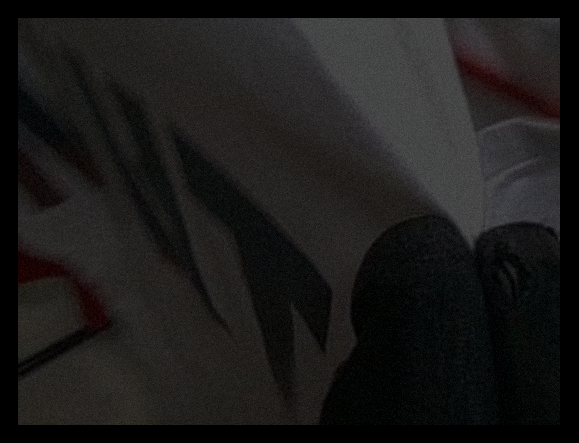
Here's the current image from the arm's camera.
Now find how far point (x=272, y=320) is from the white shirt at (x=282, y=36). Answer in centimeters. 7.4
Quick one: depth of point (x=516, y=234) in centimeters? 8.2
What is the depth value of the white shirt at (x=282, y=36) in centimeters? 10.1
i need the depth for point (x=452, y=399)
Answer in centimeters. 6.0
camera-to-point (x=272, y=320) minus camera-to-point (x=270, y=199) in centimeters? 3.0
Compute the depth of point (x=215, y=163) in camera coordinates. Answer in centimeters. 14.5
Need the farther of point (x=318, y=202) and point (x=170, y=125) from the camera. point (x=170, y=125)
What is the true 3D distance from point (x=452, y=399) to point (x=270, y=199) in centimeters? 7.3
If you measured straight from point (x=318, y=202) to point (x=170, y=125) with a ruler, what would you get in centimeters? 5.7
